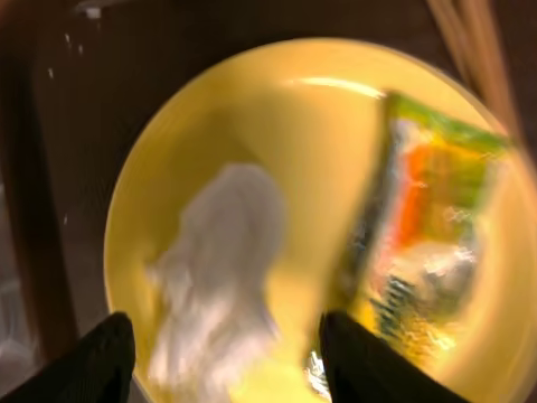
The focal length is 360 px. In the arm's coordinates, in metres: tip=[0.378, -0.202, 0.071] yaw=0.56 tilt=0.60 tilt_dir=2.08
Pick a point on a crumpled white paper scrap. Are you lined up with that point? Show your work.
Crumpled white paper scrap: at (220, 269)
Where the gripper would land if lowered vertically: (217, 307)
Offset right in the image ≈ 0.002 m
Offset up in the image ≈ 0.014 m
Image right, in the arm's axes = (cos(yaw), sin(yaw)) = (cos(0.56), sin(0.56)) = (0.847, 0.531)
Image up, in the arm's axes = (-sin(yaw), cos(yaw)) = (-0.531, 0.847)
Move = offset right * image right + offset up * image up = 0.002 * (0.847, 0.531) + 0.014 * (-0.531, 0.847) = (-0.006, 0.013) m
New position = tip + move = (0.378, -0.202) + (-0.006, 0.013) = (0.372, -0.189) m
Distance to move = sqrt((-0.006)^2 + 0.013^2) = 0.014 m
Lined up (within 0.02 m)? 0.014 < 0.02, so yes
